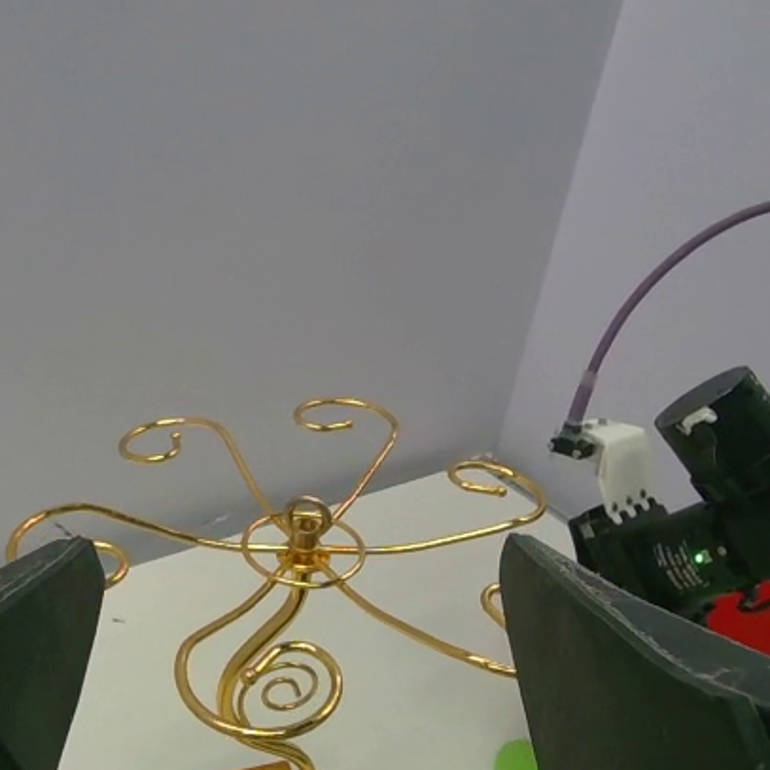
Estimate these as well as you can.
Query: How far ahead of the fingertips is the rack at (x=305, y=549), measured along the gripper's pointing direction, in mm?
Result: 99 mm
